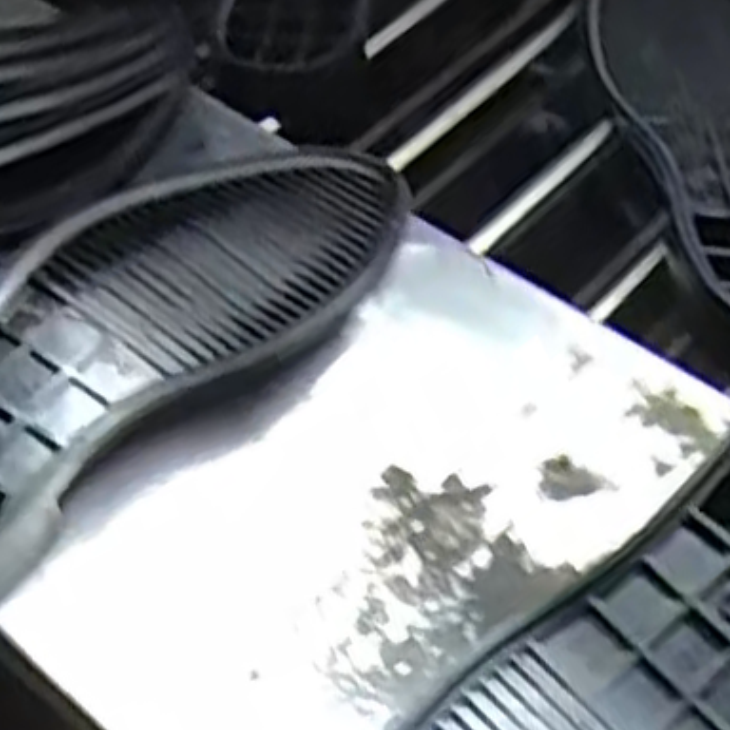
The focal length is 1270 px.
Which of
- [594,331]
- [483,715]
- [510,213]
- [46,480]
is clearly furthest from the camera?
[510,213]

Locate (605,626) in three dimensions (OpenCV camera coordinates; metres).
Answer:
(0.073, 0.079, 0.385)

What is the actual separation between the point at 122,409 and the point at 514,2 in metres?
0.607

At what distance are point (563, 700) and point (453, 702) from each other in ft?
0.106

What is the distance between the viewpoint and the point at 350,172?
0.541 meters

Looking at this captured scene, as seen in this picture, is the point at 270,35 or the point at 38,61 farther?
the point at 270,35

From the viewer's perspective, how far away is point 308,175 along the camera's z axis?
21.02 inches

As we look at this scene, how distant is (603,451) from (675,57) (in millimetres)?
272

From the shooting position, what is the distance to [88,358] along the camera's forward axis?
0.446 m

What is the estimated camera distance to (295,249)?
517 millimetres

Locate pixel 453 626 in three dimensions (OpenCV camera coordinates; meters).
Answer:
(0.028, 0.084, 0.409)

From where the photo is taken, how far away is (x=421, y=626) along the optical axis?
16.06 inches

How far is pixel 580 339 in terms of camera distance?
48.8 centimetres

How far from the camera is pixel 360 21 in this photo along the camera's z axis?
0.631 m

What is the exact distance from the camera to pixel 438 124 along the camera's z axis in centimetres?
62.6

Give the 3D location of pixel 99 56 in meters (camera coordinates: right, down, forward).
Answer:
(-0.096, -0.112, 0.464)

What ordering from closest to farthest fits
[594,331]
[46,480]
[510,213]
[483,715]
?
[483,715]
[46,480]
[594,331]
[510,213]

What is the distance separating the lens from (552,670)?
14.86 inches

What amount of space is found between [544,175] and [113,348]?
0.785ft

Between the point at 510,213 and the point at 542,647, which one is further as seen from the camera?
the point at 510,213

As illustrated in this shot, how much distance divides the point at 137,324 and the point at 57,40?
0.347ft

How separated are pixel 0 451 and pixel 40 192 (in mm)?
104

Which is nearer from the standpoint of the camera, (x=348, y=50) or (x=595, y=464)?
(x=595, y=464)
